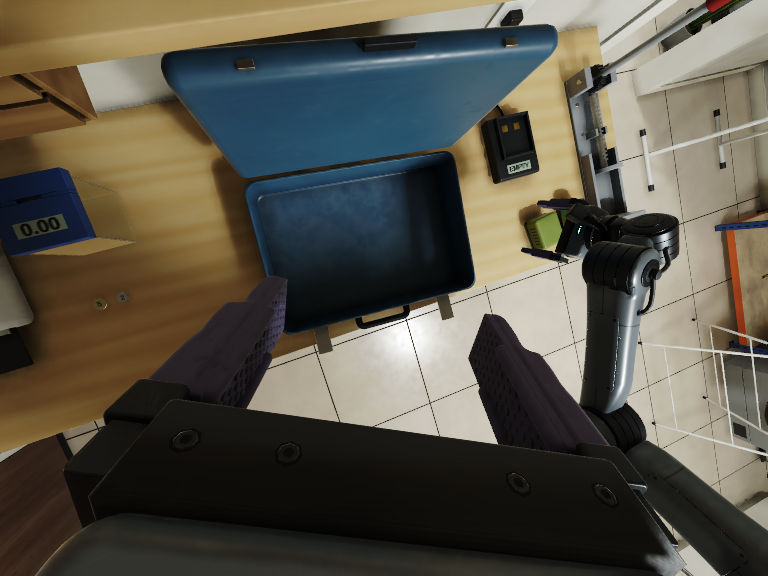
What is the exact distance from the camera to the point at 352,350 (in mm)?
1614

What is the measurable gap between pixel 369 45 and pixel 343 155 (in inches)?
10.68

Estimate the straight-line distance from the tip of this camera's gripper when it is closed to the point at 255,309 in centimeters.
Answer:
6.1

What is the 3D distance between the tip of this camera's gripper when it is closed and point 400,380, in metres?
1.615

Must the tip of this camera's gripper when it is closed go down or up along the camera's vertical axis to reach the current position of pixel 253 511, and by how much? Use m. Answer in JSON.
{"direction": "down", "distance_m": 0.017}

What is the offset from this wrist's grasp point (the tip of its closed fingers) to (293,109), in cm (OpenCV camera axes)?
(-11.2, -23.8, 23.2)

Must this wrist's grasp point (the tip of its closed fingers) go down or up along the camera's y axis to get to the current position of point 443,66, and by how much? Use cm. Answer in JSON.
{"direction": "up", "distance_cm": 27.8}

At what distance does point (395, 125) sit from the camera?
0.500 m

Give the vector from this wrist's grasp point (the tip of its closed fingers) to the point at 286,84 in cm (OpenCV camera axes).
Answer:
(-10.4, -23.5, 17.9)

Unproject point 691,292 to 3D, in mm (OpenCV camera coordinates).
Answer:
(2109, 31, 2118)

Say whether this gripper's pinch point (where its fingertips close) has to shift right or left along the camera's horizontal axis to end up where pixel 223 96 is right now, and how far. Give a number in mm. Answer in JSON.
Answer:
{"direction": "left", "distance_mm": 170}

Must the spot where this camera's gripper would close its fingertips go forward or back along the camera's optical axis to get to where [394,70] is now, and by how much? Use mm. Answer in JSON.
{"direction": "forward", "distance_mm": 199}

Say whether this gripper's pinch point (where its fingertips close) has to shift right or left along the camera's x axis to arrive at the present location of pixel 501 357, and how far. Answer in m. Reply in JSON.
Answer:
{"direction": "right", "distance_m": 0.046}

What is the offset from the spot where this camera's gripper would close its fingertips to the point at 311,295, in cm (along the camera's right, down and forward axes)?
(-17.7, 0.2, 60.1)

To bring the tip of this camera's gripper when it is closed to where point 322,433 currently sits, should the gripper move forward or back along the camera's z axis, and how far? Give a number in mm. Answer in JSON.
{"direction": "back", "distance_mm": 92}

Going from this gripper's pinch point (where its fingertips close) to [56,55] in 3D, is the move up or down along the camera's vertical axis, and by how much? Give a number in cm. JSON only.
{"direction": "up", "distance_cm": 15.0}

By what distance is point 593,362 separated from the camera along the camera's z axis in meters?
0.511

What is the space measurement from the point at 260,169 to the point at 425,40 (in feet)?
1.155

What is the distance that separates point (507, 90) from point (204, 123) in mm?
424

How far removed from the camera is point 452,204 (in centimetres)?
75.0
